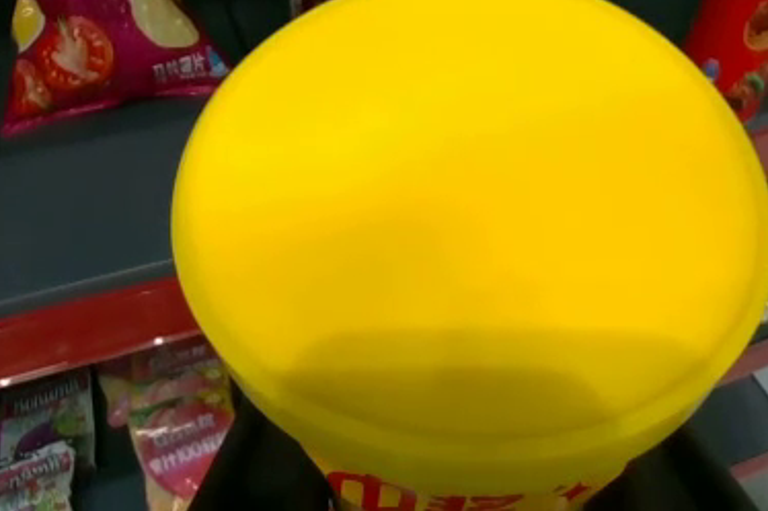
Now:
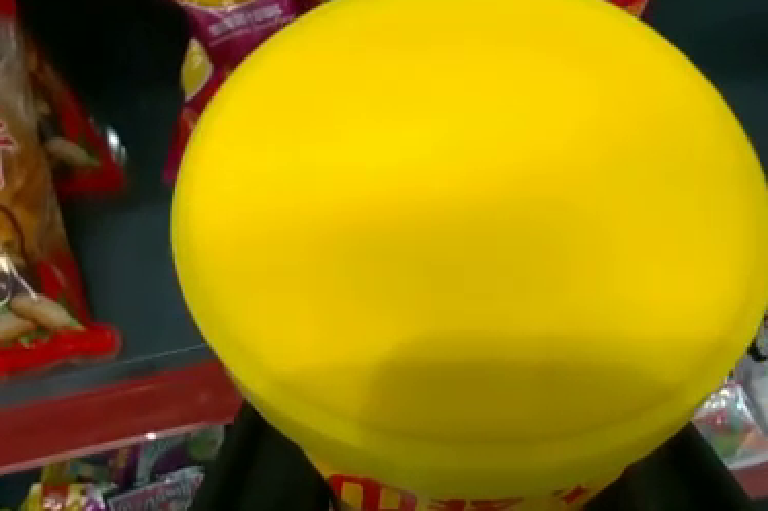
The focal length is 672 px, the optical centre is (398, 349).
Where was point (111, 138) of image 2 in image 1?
out of view
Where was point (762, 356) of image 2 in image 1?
hidden
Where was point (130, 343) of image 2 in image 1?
out of view
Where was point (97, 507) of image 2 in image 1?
out of view
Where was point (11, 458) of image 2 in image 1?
out of view
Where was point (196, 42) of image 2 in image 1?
out of view
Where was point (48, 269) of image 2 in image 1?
out of view
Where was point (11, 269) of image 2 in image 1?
out of view
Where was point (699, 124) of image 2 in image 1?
on the gripper
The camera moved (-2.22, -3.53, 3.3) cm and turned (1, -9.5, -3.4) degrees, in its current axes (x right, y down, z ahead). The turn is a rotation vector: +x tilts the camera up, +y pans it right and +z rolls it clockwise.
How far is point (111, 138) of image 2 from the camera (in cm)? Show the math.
Same point in image 1: out of view, so can't triangulate
Depth ≈ 48.0 cm
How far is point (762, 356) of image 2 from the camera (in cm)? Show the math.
Same point in image 1: hidden, so can't triangulate
Depth ≈ 78.1 cm
